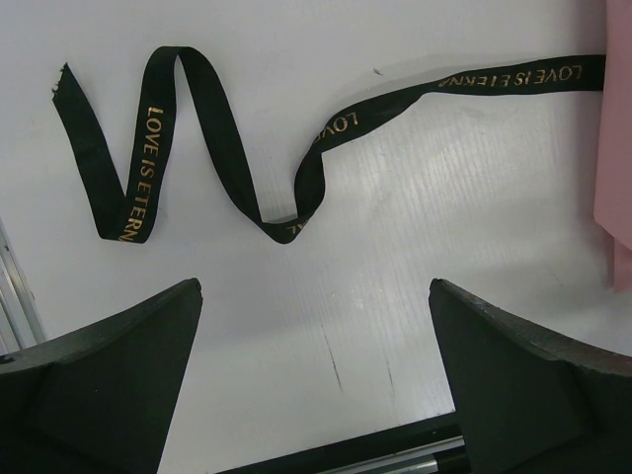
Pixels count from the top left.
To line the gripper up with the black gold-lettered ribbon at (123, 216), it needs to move 0.128 m left.
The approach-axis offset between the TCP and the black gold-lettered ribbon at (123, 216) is 0.095 m.
